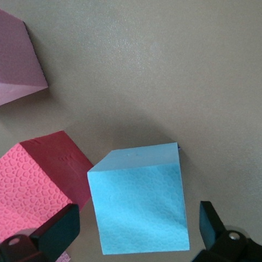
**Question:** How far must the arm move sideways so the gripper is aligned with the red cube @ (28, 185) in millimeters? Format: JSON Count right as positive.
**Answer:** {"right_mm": -71}

